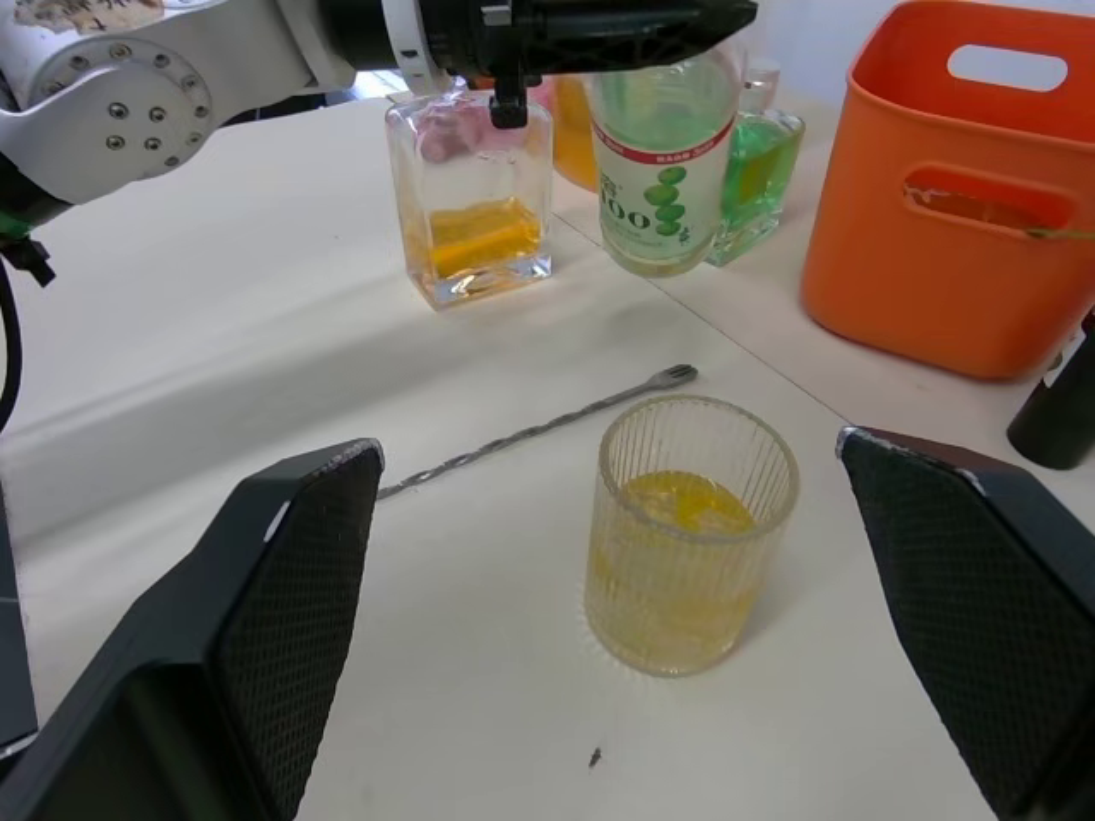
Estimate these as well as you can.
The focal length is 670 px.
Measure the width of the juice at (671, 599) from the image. roughly 6.6 centimeters
